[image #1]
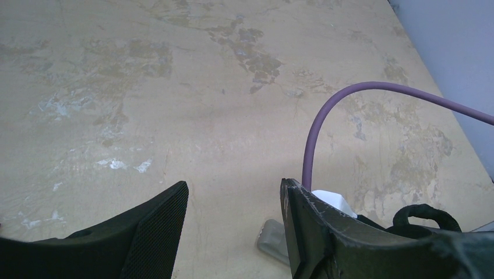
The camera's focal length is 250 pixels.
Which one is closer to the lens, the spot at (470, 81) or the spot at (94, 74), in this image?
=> The spot at (94, 74)
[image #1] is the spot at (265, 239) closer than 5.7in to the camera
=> No
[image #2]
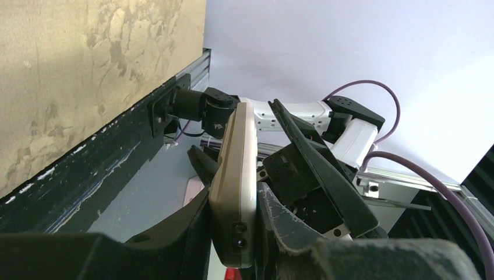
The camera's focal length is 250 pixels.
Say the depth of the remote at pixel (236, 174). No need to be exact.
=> 4in
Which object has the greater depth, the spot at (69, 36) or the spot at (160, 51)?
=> The spot at (160, 51)
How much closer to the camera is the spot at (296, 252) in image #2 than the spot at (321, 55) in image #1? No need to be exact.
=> 22in
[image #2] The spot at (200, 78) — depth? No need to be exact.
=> 28in
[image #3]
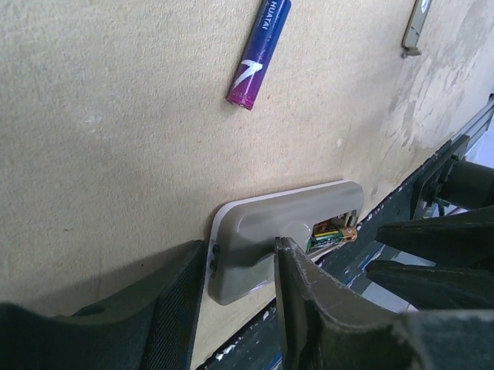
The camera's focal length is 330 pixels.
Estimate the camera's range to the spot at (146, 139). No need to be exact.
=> 4in
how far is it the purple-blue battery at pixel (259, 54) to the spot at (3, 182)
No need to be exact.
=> 4in
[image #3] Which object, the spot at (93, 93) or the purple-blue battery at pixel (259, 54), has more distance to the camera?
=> The purple-blue battery at pixel (259, 54)
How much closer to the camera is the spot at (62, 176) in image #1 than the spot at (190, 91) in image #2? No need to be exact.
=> 7in
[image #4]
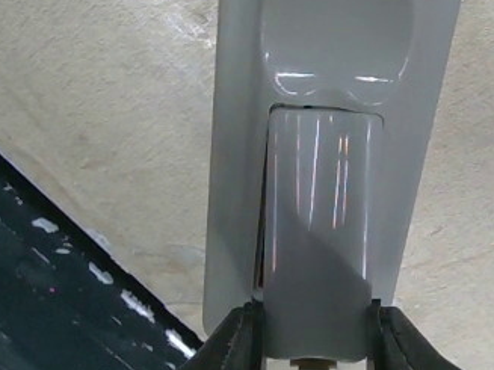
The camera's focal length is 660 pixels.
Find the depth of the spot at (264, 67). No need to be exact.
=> 5in
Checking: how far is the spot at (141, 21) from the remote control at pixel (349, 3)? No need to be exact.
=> 2in
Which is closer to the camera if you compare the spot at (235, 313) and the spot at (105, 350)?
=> The spot at (235, 313)
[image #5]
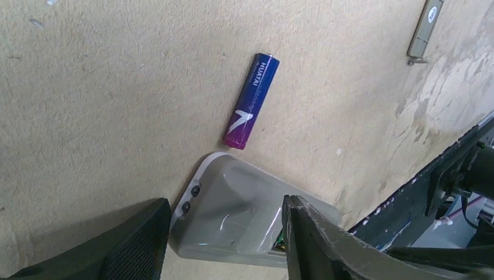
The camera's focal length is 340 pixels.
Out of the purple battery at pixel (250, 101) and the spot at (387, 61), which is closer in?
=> The purple battery at pixel (250, 101)
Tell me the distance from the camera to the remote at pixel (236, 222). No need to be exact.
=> 6in
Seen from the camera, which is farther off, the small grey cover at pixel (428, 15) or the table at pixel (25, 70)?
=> The small grey cover
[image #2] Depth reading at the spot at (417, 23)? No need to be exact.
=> 26in
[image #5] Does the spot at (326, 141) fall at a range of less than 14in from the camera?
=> Yes
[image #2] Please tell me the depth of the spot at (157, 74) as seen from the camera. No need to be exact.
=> 18in
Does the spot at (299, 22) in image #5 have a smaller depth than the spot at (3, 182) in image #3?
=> No
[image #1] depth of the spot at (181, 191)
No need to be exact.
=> 5in
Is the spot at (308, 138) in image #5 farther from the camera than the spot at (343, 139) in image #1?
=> No
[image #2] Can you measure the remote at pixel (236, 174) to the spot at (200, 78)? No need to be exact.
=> 26in
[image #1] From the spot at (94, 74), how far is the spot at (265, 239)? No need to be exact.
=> 15in
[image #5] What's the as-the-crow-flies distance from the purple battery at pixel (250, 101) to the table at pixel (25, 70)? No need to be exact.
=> 3in
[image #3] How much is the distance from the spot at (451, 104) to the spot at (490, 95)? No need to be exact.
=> 13in
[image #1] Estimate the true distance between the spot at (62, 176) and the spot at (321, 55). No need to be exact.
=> 22in
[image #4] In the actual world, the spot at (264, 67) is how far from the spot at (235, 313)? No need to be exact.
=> 2in
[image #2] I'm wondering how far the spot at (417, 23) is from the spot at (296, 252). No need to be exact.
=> 32in
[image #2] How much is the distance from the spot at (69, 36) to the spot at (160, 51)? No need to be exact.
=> 8in
